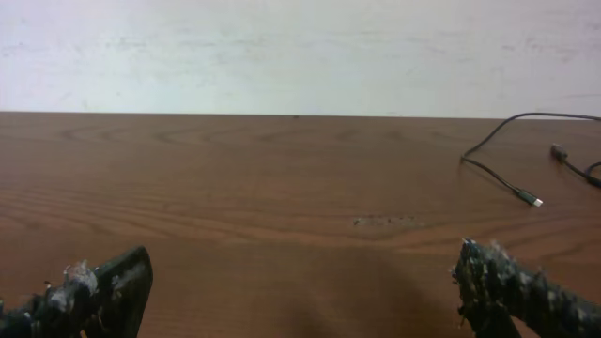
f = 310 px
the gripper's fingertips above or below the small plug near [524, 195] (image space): below
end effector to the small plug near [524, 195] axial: 257 millimeters
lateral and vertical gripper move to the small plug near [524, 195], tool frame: 280 millimeters right, 116 millimeters down
